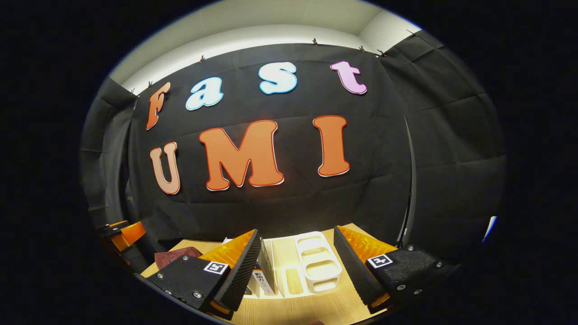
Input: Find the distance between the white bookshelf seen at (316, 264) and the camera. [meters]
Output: 0.332 m
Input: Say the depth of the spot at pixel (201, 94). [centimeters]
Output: 53.6 cm
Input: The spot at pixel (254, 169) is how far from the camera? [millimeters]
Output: 597 mm
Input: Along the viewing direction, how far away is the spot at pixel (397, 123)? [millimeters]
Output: 671 mm
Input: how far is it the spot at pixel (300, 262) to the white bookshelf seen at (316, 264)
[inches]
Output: 1.8 in
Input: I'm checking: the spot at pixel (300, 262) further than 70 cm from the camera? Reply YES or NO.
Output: NO
